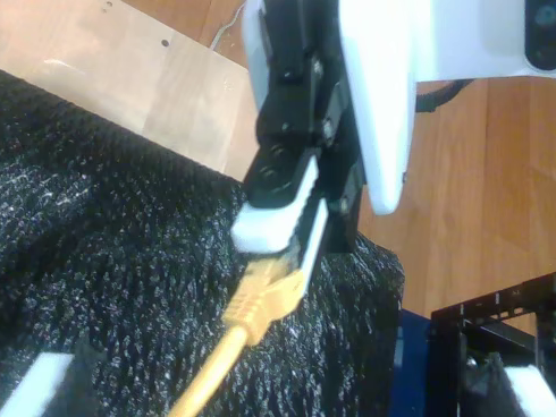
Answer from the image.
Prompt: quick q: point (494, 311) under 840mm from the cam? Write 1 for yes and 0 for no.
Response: 1

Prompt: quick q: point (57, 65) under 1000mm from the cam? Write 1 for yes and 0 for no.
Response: 1

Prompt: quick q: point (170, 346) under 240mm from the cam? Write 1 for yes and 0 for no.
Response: 0

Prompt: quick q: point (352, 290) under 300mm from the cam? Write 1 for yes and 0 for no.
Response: 0

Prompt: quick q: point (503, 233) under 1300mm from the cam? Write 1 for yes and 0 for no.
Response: 0

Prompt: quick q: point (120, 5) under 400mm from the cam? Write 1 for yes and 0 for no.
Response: 0

